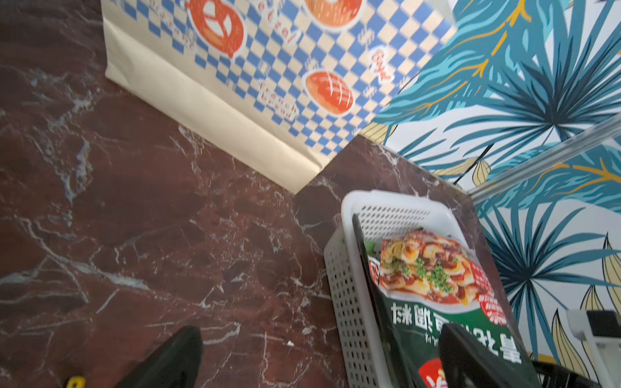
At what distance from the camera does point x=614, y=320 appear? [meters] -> 0.288
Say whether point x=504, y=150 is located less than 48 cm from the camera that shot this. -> No
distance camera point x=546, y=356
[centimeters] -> 59.6
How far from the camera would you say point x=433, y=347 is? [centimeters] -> 24.3
